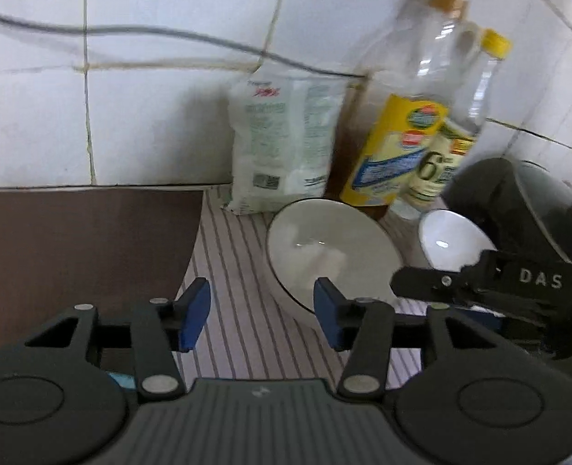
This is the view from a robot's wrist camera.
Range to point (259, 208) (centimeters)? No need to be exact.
~33cm.
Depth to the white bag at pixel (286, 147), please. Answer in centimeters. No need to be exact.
~30cm.
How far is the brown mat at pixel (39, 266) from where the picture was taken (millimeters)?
~236mm.
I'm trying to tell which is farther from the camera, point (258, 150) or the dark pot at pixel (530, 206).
The dark pot at pixel (530, 206).
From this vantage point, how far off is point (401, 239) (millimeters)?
~389mm.
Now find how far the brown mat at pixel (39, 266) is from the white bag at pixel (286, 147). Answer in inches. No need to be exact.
~10in.
